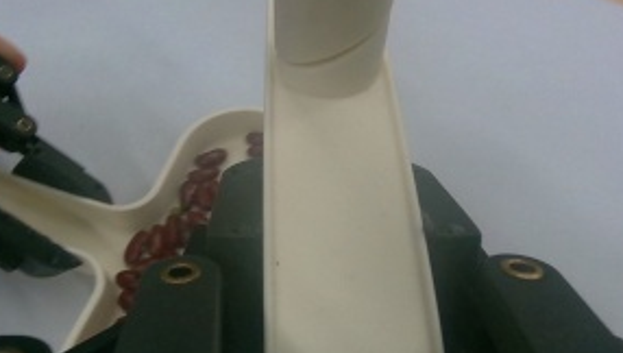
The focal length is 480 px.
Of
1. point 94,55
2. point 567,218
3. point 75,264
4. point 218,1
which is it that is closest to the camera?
point 75,264

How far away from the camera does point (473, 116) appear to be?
0.258m

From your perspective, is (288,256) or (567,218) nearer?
(288,256)

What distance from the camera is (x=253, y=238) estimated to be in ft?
0.259

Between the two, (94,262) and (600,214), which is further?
(600,214)

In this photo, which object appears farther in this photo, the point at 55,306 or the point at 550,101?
the point at 550,101

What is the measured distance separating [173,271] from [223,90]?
215mm

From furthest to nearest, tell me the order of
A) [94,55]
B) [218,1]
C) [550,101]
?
[218,1] → [94,55] → [550,101]

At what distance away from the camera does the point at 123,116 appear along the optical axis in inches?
10.49

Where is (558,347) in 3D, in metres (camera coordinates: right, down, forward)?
(0.030, 0.021, 0.058)

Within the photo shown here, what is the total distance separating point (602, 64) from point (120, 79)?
0.927 feet

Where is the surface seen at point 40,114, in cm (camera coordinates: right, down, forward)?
(-15.8, -3.6, 27.0)

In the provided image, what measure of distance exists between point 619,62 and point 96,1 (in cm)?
34.3

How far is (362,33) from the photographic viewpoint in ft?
0.280

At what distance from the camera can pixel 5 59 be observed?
0.597ft

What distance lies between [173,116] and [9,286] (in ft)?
0.389

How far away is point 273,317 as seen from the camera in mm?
69

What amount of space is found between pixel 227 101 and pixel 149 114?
0.148ft

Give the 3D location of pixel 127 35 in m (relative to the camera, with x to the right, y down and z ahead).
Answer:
(-0.122, -0.093, 0.313)

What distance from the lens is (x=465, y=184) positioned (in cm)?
22.9

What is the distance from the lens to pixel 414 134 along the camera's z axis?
0.252m

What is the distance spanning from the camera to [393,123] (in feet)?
0.295
